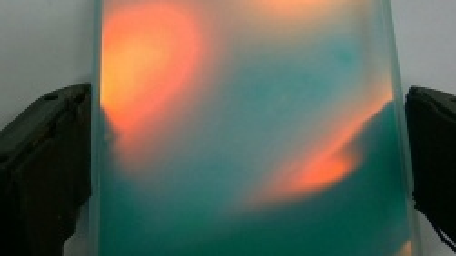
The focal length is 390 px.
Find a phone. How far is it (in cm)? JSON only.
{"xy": [251, 215], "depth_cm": 8.4}
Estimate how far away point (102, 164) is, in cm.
8.9
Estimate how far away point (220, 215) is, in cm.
8.5
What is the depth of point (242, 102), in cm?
8.9
